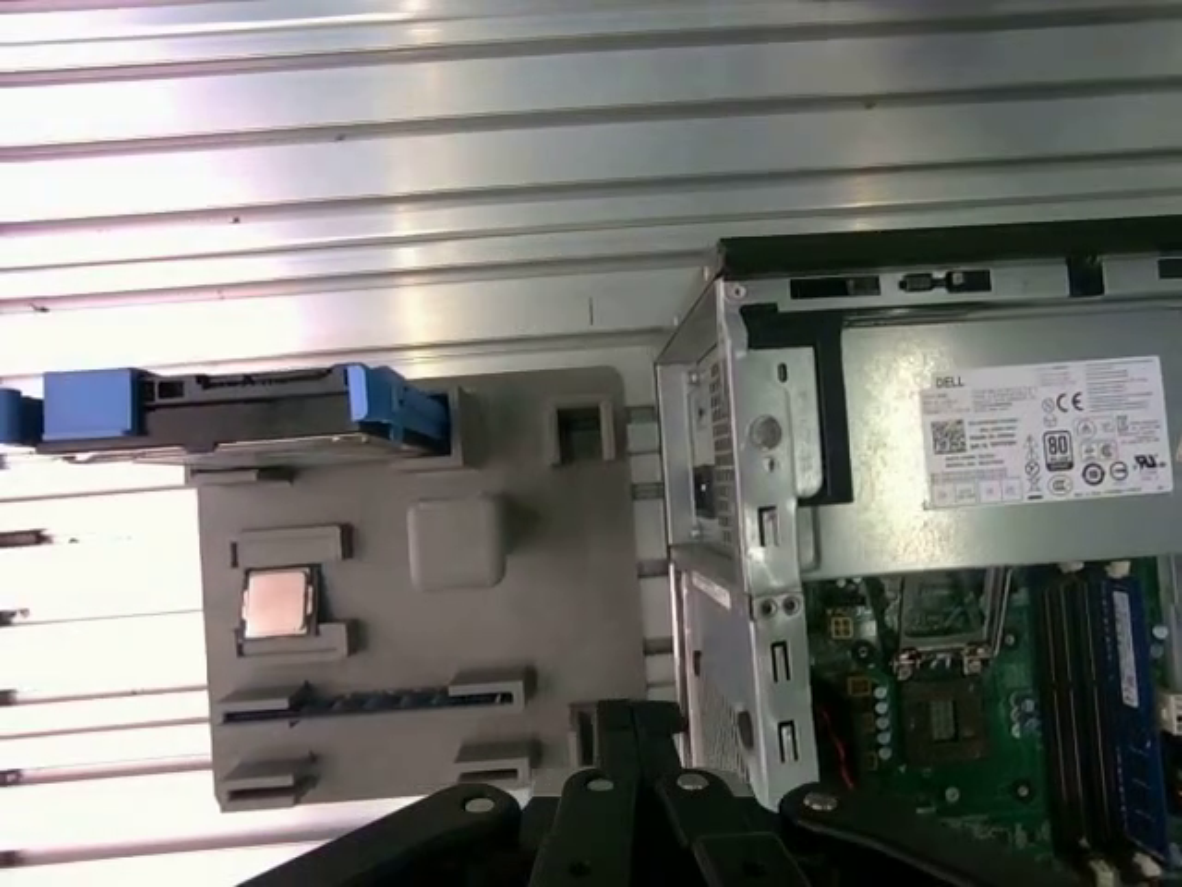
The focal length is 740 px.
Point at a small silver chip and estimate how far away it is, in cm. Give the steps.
Pixel: (277, 595)
Edge pixels: (241, 605), (313, 601)
Size in the image = sqrt((313 - 241)^2 + (605 - 601)^2) = 72 px
Physical size: about 3.5 cm
Depth = focal length * physical size / size in the image = 740 * 3.5 / 72 = 36.0 cm
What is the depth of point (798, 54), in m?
0.391
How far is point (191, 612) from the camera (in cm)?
37.2
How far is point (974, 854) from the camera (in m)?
0.096
